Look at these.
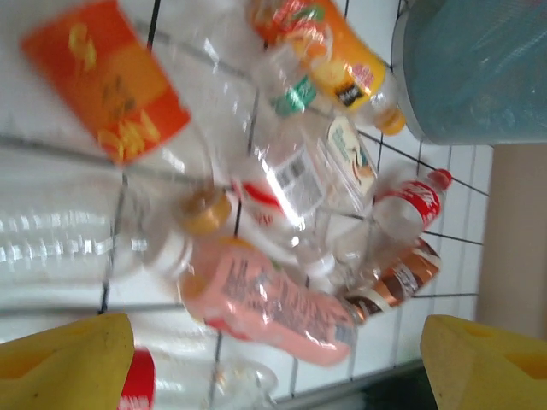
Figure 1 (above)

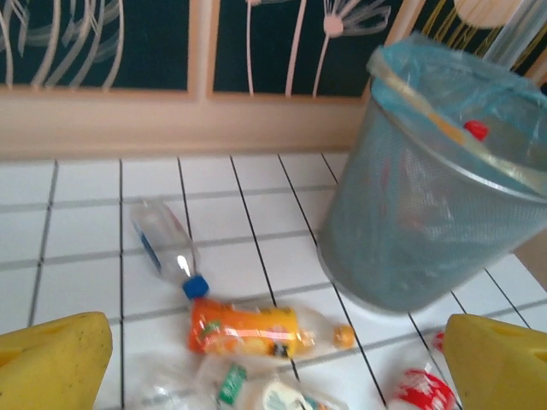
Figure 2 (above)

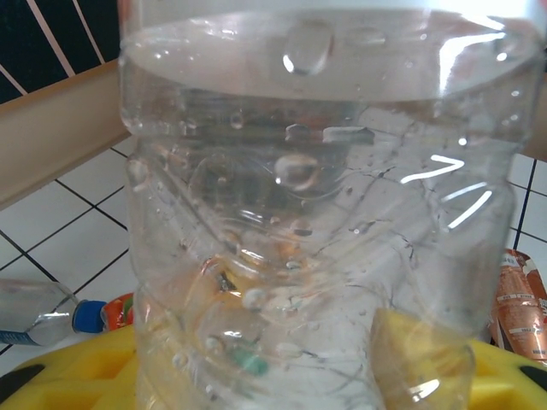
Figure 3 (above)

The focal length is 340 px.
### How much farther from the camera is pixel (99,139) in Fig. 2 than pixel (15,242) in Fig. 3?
17.3 centimetres

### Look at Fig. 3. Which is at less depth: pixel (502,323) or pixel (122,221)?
pixel (502,323)

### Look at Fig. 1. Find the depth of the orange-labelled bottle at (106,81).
17.6 centimetres

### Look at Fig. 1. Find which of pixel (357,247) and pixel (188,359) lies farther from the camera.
pixel (357,247)

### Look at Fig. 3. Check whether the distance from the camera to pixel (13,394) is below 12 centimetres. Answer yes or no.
yes

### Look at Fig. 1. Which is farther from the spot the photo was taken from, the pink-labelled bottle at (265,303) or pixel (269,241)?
pixel (269,241)

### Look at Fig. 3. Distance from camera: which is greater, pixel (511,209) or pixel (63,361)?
pixel (511,209)

